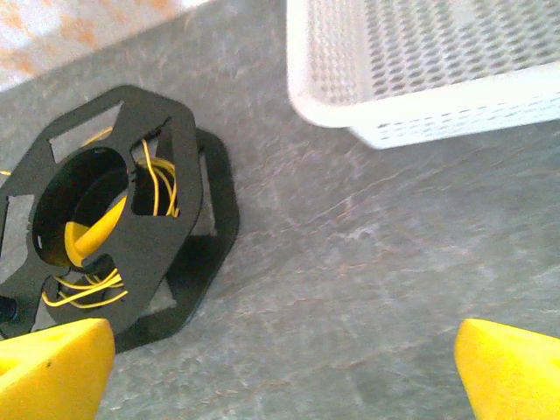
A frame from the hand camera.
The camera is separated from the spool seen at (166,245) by 0.266 m.
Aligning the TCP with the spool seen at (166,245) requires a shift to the left.
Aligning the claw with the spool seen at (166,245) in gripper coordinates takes 0.092 m to the left and 0.071 m down.
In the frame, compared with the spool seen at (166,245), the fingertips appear lower.
